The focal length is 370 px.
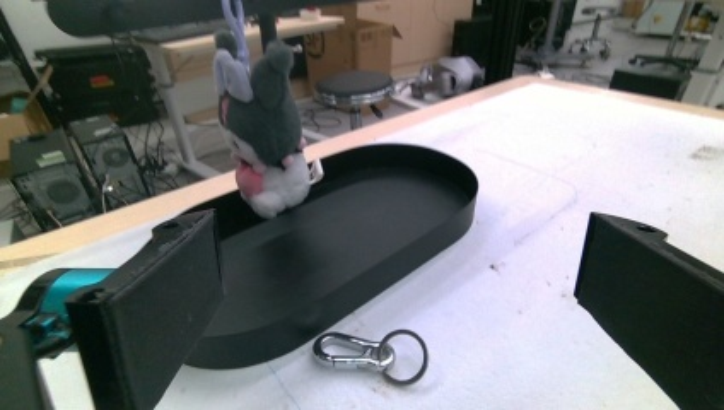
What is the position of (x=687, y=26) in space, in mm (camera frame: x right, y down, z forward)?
(3162, -1737, 3588)

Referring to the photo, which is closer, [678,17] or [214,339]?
[214,339]

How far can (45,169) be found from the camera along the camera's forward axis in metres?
1.140

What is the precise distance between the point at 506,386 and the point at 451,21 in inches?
147.27

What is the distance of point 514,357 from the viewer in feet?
0.712

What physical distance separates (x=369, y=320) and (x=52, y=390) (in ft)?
0.614

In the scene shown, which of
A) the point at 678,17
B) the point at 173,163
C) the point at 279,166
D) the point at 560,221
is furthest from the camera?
the point at 678,17

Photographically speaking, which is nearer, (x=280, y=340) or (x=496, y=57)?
(x=280, y=340)

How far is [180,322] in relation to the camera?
0.231ft

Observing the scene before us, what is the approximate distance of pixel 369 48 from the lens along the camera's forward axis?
221.5 cm

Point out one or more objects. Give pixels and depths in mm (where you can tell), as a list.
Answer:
- black oval tray [410, 212]: 345 mm
- carabiner keyring [367, 352]

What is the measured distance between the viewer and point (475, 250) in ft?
0.983

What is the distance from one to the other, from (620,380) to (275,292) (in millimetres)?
217

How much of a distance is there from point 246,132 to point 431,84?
8.110 ft

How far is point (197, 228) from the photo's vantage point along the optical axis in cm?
8.0

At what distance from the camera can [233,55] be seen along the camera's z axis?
0.761 ft

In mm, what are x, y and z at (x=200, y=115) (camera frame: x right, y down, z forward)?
(-1079, -599, 2465)

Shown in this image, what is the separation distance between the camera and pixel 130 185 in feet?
4.925
